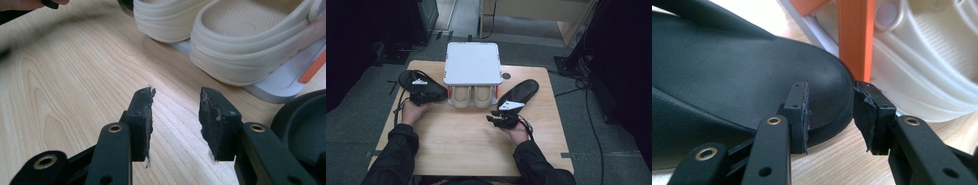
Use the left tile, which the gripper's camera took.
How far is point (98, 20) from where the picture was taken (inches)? 12.3 in
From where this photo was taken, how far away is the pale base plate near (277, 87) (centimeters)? 16.3 cm
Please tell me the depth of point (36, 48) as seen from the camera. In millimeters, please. 289 mm
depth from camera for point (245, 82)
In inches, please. 6.3 in
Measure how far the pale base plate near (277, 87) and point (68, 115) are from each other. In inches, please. 9.0 in
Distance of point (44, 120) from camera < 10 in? Yes
